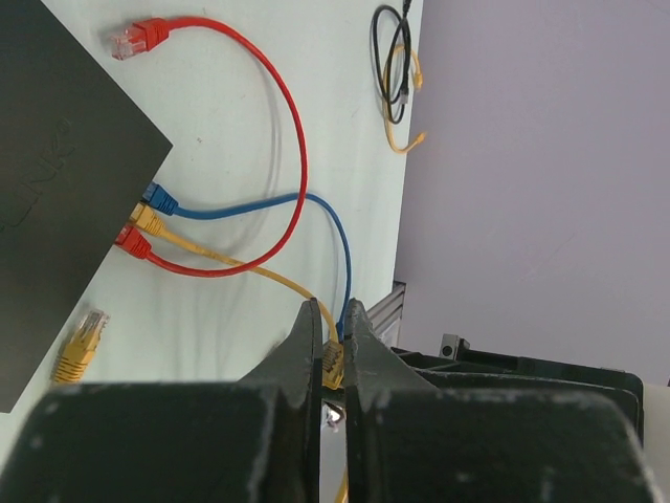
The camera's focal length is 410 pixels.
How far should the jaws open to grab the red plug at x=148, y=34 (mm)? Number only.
16
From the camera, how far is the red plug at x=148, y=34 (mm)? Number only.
229
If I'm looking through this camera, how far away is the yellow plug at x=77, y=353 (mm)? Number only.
225
